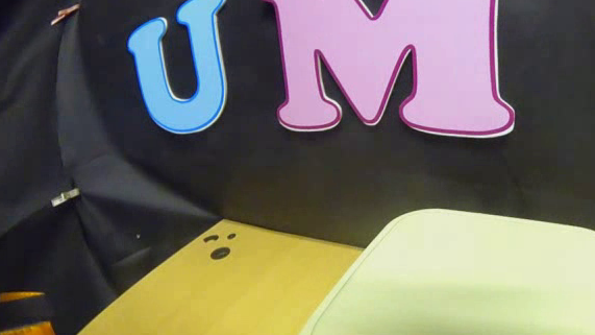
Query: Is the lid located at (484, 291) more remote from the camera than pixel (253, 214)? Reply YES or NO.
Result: NO
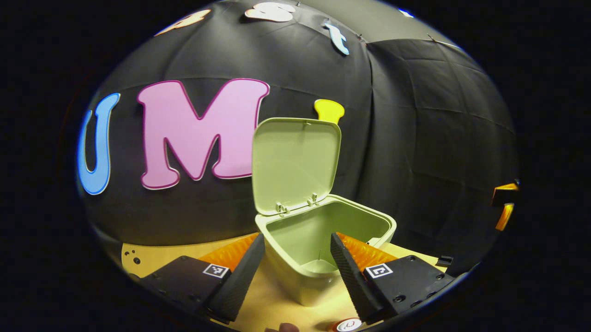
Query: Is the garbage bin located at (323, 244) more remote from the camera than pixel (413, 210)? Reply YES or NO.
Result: NO
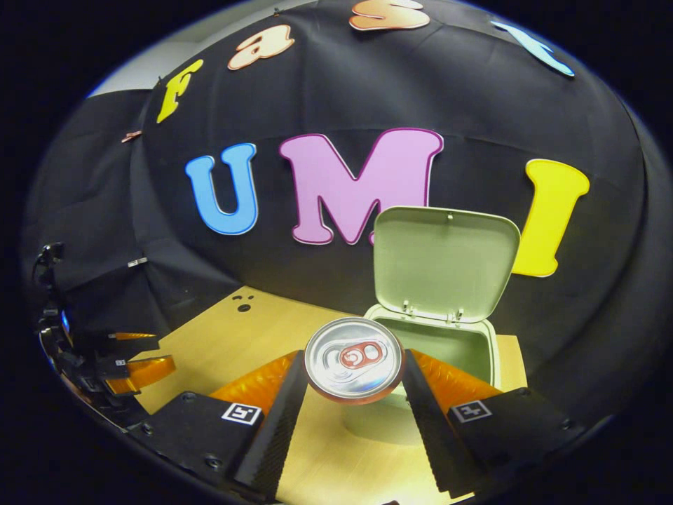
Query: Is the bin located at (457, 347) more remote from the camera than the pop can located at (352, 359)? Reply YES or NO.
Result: YES
